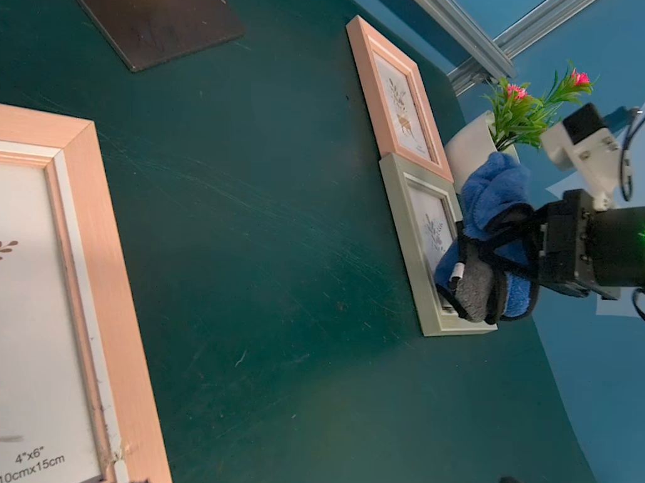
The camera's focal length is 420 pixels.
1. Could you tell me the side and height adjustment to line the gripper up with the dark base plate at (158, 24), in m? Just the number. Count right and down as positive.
[-0.117, -0.076]
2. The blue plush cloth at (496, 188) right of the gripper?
yes
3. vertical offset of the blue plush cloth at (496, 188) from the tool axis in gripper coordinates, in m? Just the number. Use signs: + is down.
0.050
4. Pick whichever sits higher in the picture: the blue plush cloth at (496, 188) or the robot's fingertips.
the blue plush cloth at (496, 188)
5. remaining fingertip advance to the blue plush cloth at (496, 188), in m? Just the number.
0.286
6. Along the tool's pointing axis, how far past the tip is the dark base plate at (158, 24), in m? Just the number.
0.260
